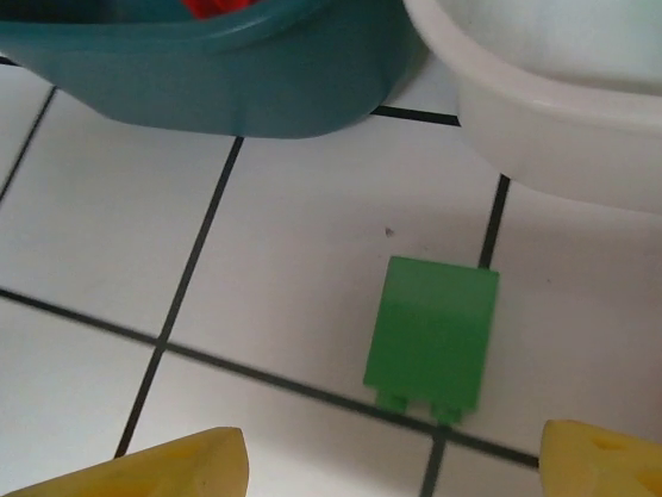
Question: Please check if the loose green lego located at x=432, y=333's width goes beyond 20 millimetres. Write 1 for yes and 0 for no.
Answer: 1

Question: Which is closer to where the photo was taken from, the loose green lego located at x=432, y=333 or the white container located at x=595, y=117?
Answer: the white container

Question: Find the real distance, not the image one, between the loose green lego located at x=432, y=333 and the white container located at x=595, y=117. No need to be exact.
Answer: 3 inches

